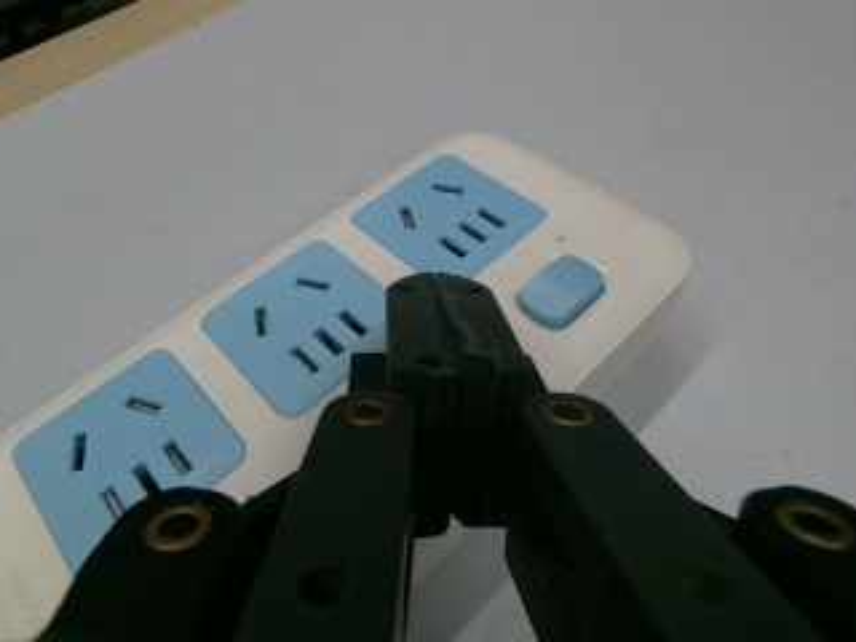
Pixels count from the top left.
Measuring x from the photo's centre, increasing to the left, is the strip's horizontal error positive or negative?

negative

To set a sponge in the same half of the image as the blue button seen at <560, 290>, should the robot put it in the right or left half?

right

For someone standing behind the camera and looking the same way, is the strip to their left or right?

right

